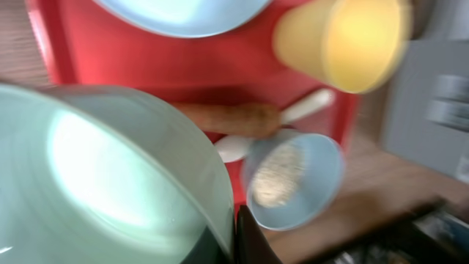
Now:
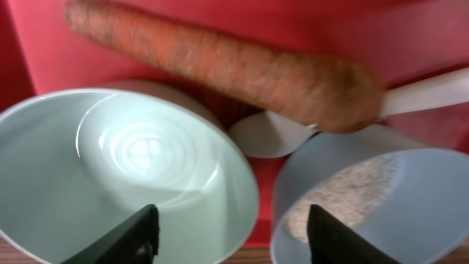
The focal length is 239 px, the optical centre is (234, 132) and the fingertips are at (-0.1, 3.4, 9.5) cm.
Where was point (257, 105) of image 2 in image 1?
[226, 133]
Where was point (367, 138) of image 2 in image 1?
[280, 137]
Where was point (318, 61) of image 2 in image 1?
[246, 108]
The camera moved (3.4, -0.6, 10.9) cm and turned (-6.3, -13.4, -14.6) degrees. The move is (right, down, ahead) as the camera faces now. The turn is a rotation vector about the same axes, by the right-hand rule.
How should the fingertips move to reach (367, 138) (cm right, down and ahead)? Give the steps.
Same point in image 1: (280, 137)
Lens distortion: small, but there's too little parallax to triangulate reliably
Estimated depth: about 11.6 cm
Right of the camera = (x - centre x) * depth / focal length = (367 - 234) * 11.6 / 239 = 6.5 cm
Down from the camera = (y - centre y) * depth / focal length = (138 - 132) * 11.6 / 239 = 0.3 cm
Offset = (right, down, depth) - fingertips = (6.5, 0.3, 11.6) - (-0.1, 3.4, 9.5) = (6.6, -3.1, 2.1) cm
Between the fingers? no
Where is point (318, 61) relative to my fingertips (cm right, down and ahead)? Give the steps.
Same point in image 1: (246, 108)
Lens distortion: small
Without the rotation = (246, 108) rotated by (6.3, 13.4, 14.6) degrees = (314, 91)
Shift in y = 91 - 61 = 30 px
Pixels from centre = 91 - 132 = -41 px
Depth = (focal length * move down - pixels from centre * move ahead) / shift = (239 * (-0.6) - (-41) * 10.9) / 30 = (-143.4 - (-446.9)) / 30 = 303.5 / 30 = 10.1 cm
Right of the camera = (x - centre x) * depth / focal length = (318 - 234) * 10.1 / 239 = 3.5 cm
Down from the camera = (y - centre y) * depth / focal length = (61 - 132) * 10.1 / 239 = -3.0 cm
Offset = (right, down, depth) - fingertips = (3.5, -3.0, 10.1) - (-0.1, 3.4, 9.5) = (3.6, -6.4, 0.6) cm
Between the fingers? no
